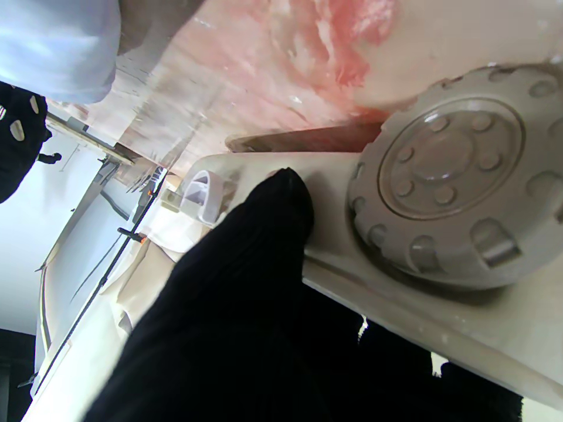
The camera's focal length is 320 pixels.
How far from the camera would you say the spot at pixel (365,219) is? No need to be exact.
Its depth is about 9 centimeters.

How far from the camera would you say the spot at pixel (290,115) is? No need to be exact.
Its depth is about 17 centimeters.

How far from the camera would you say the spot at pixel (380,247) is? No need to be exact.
Its depth is about 9 centimeters.

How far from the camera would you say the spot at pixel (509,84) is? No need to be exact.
Its depth is about 8 centimeters.

